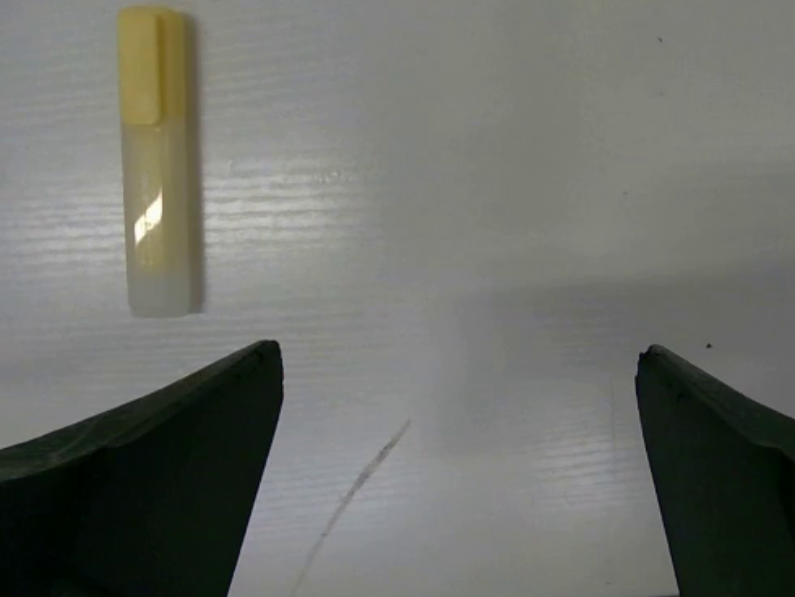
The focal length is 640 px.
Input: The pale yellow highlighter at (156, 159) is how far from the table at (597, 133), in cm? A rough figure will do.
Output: around 17 cm
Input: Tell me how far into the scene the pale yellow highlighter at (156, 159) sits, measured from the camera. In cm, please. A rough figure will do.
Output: around 24 cm
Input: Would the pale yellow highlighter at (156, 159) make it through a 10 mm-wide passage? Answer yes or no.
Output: no
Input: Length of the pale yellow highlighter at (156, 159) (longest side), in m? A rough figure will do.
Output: around 0.12 m
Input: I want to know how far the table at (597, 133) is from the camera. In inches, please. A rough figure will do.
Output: around 10 in
